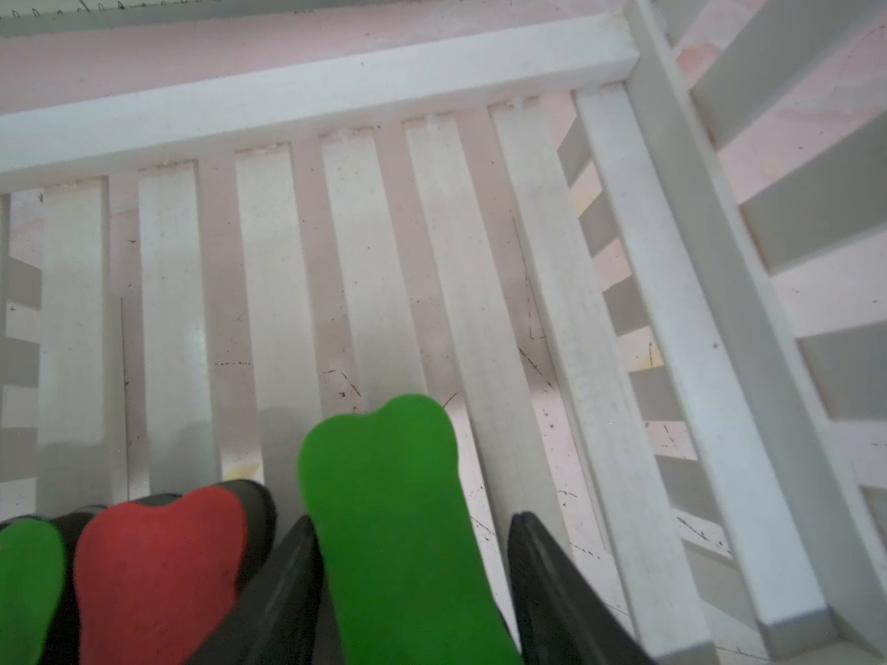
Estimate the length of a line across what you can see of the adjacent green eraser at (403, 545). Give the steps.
Physical size: about 3.3 cm
Edges: (325, 569), (471, 526)
Apparent size = sqrt((471 - 325)^2 + (569 - 526)^2) = 152 px
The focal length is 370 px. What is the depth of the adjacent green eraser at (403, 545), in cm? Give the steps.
Depth = focal length * physical size / apparent size = 370 * 3.3 / 152 = 8.0 cm
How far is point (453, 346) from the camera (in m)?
0.115
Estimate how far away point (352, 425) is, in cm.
8.9
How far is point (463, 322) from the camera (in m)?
0.115
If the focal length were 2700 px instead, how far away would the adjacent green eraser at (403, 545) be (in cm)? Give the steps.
Depth = focal length * physical size / apparent size = 2700 * 3.3 / 152 = 58.6 cm
